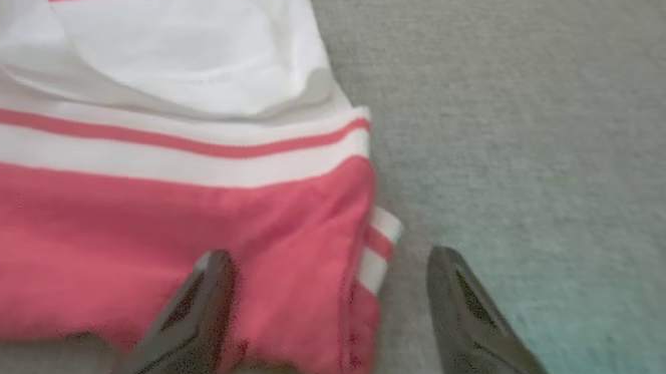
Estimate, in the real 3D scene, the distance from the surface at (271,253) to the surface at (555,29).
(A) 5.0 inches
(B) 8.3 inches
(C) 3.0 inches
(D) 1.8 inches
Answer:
(A)
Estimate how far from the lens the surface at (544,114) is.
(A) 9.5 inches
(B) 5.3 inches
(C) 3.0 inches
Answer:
(B)
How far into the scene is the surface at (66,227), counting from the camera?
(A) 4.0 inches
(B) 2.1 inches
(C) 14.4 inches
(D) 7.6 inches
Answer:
(A)
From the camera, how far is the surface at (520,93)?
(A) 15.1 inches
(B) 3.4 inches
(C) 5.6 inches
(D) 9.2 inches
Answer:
(C)
